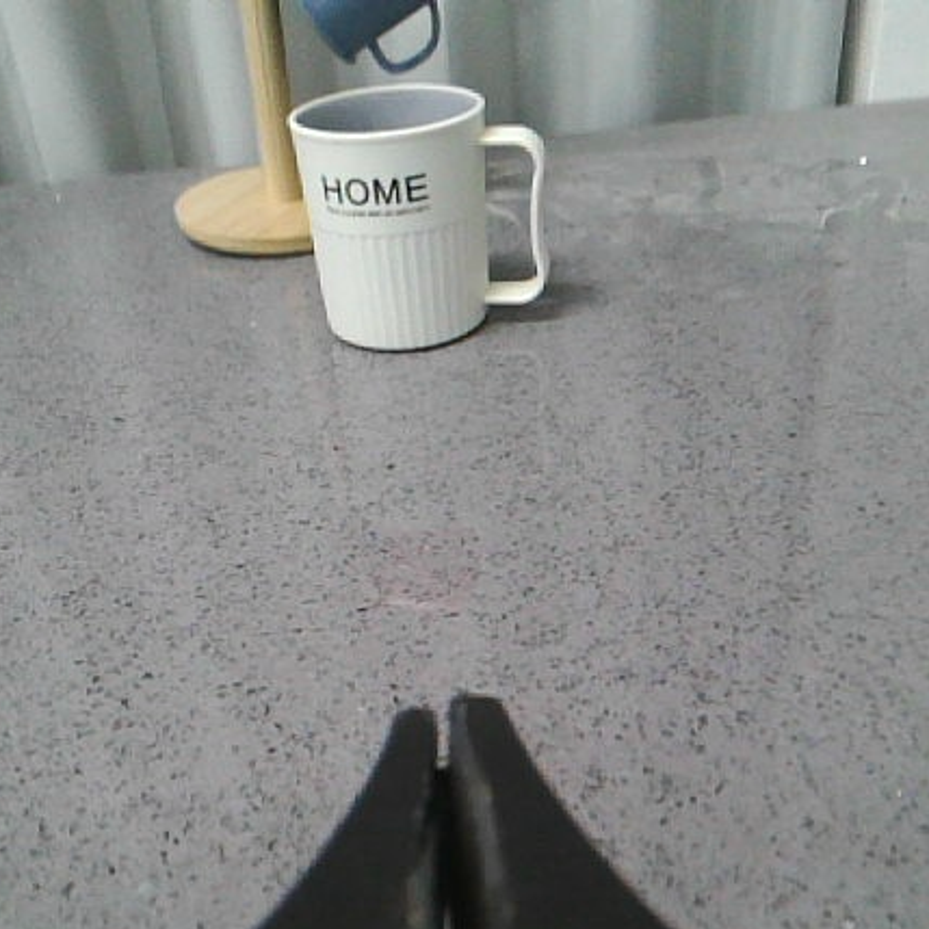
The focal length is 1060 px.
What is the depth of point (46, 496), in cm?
39.8
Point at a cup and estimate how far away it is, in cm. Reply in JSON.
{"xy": [390, 156], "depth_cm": 42.3}
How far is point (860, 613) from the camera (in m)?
0.309
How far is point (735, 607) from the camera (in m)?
0.316
